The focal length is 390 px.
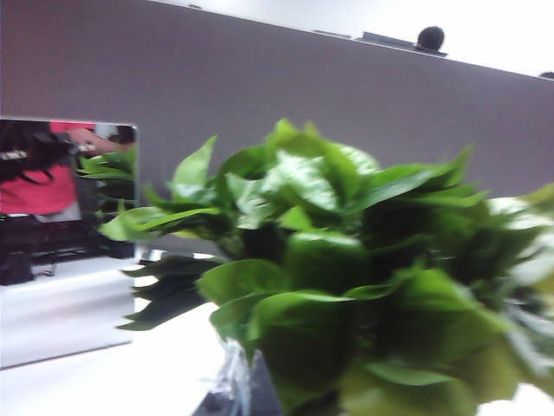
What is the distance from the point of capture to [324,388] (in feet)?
0.615

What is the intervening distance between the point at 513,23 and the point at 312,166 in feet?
14.873

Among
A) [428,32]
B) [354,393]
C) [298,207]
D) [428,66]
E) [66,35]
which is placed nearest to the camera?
[354,393]

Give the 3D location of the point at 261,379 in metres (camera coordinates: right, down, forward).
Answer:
(-0.005, 0.036, 0.084)

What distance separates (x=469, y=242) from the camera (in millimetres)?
252

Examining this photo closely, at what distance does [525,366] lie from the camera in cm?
20.2

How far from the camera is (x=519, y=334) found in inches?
8.20

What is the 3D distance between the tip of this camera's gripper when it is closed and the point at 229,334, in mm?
105

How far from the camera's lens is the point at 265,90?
0.599 m

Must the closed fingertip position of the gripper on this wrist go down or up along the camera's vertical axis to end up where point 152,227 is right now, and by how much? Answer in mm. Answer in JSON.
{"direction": "up", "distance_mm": 26}

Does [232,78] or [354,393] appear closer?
[354,393]

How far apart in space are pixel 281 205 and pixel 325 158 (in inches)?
1.79

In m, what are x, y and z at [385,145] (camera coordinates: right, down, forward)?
(0.169, -0.107, 0.657)

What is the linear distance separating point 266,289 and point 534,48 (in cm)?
476.5

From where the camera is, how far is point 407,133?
2.137 ft

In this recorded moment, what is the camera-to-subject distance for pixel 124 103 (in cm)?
57.8

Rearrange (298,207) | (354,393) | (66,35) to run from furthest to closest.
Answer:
(66,35) > (298,207) > (354,393)

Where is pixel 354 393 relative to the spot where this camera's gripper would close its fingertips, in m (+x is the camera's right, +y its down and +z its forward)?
(0.041, 0.047, 0.087)

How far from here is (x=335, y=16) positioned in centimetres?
361.8

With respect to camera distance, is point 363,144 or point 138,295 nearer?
point 138,295

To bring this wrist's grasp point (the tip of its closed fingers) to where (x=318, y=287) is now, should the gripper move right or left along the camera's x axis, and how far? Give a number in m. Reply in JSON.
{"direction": "right", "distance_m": 0.028}

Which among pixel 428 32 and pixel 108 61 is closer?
pixel 108 61

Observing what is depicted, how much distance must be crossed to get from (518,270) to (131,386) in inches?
13.80

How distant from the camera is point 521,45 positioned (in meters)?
3.896

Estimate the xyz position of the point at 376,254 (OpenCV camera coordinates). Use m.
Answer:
(0.051, 0.025, 0.217)

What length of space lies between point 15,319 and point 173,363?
186 millimetres

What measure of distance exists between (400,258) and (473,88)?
0.522 metres
